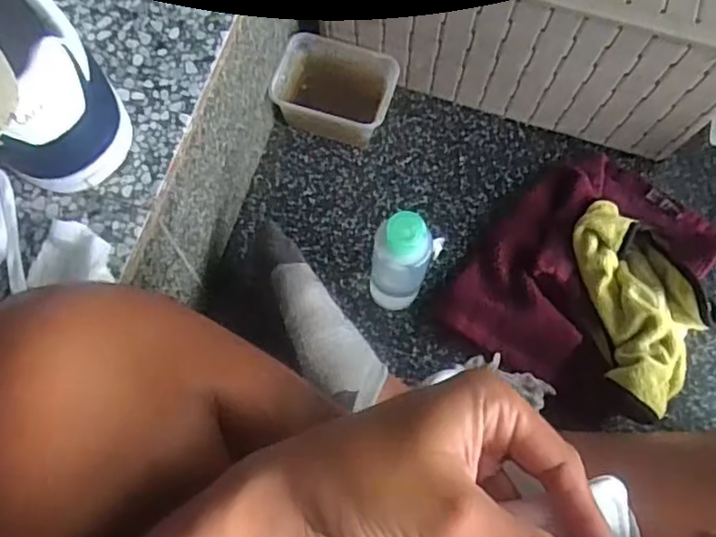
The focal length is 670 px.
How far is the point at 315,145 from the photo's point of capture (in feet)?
2.099

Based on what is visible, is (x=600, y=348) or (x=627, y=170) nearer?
(x=600, y=348)

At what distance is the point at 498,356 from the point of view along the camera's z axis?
0.565 m

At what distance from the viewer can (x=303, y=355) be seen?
1.671 feet

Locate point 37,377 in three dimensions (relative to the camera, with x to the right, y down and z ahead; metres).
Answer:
(-0.137, 0.047, 0.284)

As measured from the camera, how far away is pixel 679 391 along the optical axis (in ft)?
1.831

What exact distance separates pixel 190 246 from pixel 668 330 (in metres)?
0.387

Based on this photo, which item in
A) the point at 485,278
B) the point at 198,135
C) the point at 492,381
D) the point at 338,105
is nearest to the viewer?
the point at 492,381

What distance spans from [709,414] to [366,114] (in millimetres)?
412

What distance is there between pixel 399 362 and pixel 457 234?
13.2cm

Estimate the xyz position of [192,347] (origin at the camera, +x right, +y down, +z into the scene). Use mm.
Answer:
(-84, 40, 338)

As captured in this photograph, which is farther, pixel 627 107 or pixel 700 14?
pixel 627 107

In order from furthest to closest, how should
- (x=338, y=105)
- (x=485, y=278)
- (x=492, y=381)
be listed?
(x=338, y=105) > (x=485, y=278) > (x=492, y=381)

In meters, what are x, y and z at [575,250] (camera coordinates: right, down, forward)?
(0.188, -0.015, 0.576)

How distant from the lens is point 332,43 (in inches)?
24.36

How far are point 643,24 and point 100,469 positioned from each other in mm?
464

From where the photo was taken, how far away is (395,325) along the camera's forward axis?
0.588m

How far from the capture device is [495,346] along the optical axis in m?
0.567

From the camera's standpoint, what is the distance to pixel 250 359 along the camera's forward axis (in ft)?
1.189

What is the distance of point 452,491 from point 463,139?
1.526 ft

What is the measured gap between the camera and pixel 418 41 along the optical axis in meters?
0.583

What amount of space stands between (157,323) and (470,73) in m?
0.395

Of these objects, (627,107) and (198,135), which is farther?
(627,107)
